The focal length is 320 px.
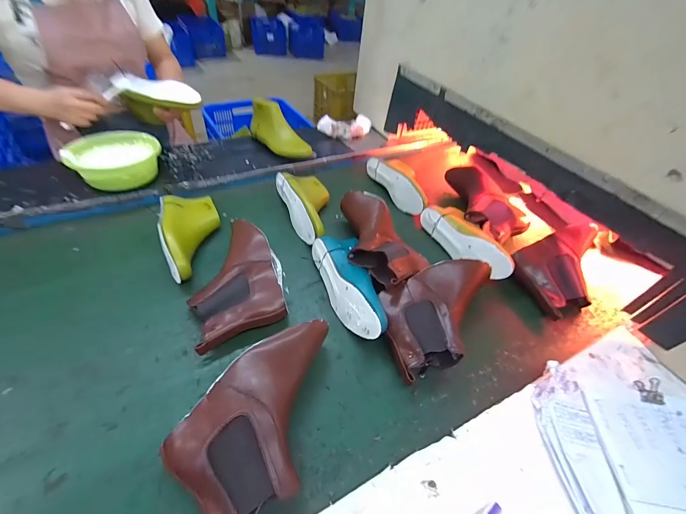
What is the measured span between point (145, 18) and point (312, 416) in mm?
1117

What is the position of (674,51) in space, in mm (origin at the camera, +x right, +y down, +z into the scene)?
(456, -283, 442)

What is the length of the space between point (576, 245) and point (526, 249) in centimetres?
13.0

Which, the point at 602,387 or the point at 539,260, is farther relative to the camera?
the point at 539,260

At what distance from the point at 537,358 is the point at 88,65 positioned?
1.216m

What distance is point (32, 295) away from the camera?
0.587 metres

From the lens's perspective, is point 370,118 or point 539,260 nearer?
point 539,260

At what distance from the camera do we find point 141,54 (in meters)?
0.875

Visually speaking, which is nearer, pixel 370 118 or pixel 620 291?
pixel 620 291

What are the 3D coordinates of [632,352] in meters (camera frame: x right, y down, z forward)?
(0.528, 0.175, 0.586)

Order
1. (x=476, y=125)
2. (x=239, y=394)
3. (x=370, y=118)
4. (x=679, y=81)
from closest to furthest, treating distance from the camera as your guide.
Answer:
(x=239, y=394), (x=679, y=81), (x=476, y=125), (x=370, y=118)

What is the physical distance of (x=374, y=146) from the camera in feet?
3.626

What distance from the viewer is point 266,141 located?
0.957 meters

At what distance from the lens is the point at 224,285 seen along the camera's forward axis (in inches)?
22.54

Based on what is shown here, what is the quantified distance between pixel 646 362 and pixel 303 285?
2.101 ft

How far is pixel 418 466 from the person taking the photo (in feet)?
1.372

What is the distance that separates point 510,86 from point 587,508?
742 mm

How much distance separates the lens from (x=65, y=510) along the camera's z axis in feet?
1.254

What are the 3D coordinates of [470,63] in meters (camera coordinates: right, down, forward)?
(0.297, -0.452, 0.750)

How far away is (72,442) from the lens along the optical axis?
430mm

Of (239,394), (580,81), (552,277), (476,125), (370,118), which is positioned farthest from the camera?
(370,118)

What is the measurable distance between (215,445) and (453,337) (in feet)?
1.232

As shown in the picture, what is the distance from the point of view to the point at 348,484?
42.3 centimetres
